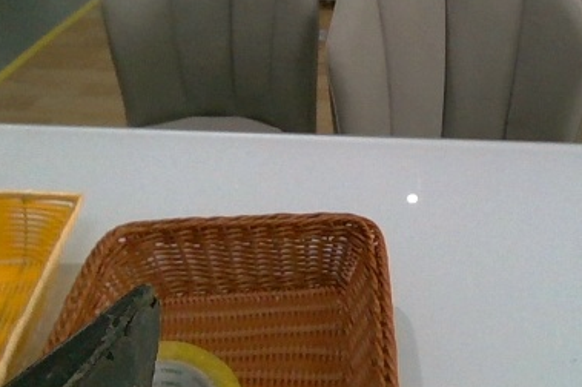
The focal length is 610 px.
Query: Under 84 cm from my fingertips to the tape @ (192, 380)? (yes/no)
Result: Yes.
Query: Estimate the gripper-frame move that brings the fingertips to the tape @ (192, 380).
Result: Left 12.4 cm, down 26.7 cm, forward 21.2 cm.
